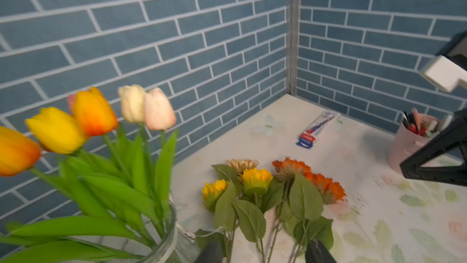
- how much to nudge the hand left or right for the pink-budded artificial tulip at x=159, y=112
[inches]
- left: 4.6in
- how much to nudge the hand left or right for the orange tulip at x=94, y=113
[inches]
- left: 6.6in
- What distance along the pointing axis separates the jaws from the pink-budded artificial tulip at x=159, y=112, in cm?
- 14.7cm
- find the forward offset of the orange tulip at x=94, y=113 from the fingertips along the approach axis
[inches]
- 4.7in
